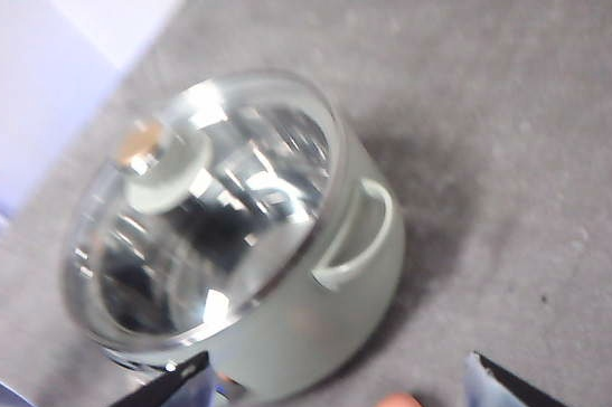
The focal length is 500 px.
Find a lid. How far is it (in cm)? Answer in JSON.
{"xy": [243, 167], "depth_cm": 44.5}
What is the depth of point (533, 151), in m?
0.418
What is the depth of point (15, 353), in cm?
59.5
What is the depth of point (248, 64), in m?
0.685
